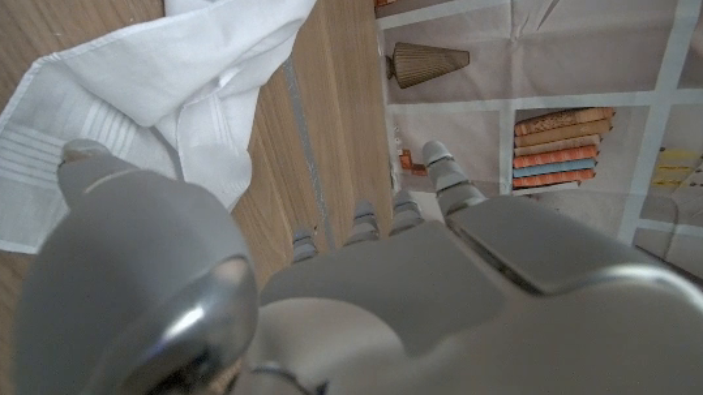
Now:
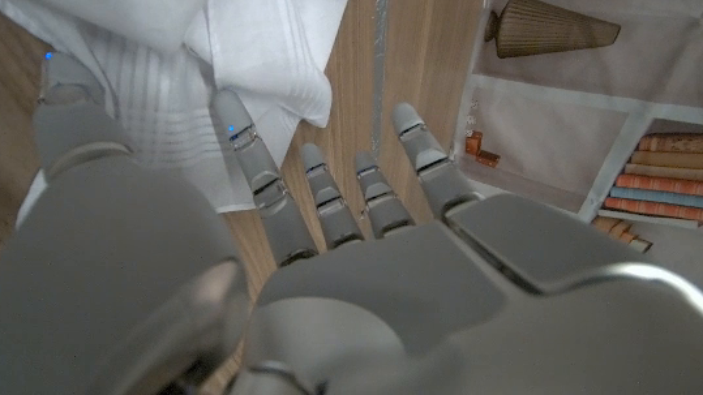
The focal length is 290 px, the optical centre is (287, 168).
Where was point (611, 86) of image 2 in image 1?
[480, 93]
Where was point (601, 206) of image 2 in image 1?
[512, 187]
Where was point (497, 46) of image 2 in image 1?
[397, 80]
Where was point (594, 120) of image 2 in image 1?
[479, 121]
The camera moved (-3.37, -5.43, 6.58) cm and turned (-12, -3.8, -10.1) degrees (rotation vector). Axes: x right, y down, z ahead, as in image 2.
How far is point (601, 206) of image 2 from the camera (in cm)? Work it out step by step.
In image 1: (512, 187)
Lens distortion: small
With the camera's turn undone = (512, 187) rotated by (12, 3.8, 10.1) degrees = (541, 169)
Parallax in x = 541 − 601 = -60 px
Pixels from centre = 541 − 287 = 254 px
Depth = (focal length × move right − pixels from centre × move ahead) / parallax = (290 × (-3.37) − 254 × 6.58) / (-60) = (-977.3 − 1671.32) / (-60) = -2648.62 / (-60) = 44.1 cm
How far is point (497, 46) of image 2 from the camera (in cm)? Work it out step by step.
In image 1: (397, 80)
Lens distortion: small, but non-square pixels can throw off triangulation
Depth ≈ 38.3 cm
